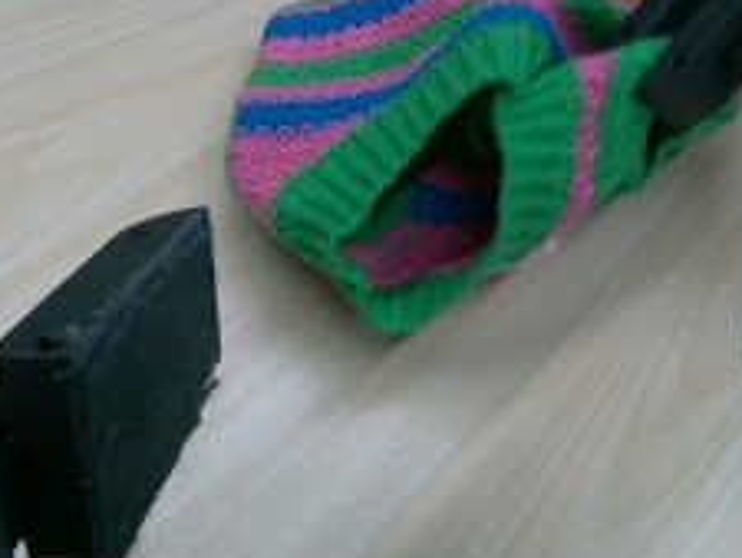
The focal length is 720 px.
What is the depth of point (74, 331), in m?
0.067
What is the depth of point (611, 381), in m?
0.190
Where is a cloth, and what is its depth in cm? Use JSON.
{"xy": [512, 117], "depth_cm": 16.5}
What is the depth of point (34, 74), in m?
0.238
